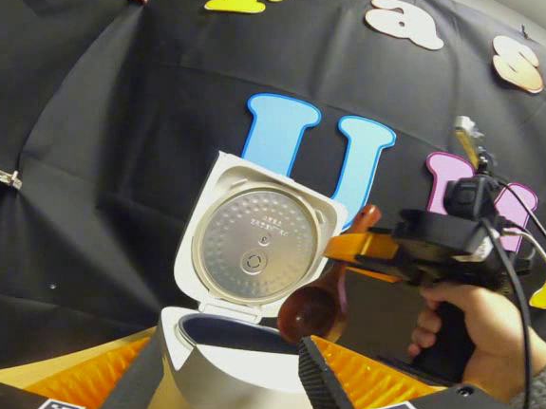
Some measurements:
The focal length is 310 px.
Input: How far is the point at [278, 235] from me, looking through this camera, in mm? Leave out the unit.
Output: 481
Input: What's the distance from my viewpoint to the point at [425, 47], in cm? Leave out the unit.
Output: 66.4
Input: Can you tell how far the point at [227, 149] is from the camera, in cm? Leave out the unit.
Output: 63.6
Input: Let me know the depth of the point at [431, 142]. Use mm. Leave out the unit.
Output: 611
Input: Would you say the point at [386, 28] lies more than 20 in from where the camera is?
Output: Yes.
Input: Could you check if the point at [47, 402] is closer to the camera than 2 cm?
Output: No.
